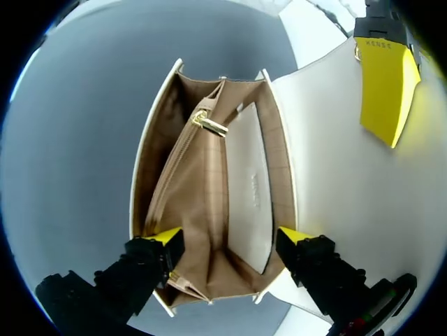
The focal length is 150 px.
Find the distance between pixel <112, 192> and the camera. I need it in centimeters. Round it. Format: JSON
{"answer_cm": 15}
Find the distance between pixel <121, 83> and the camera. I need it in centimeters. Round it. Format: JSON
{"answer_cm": 15}
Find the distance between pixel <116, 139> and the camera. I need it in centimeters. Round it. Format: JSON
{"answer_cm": 15}
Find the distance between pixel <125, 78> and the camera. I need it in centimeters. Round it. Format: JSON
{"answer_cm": 15}
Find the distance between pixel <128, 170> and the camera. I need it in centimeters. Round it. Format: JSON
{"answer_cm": 16}
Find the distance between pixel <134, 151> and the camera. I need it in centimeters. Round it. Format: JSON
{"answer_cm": 16}
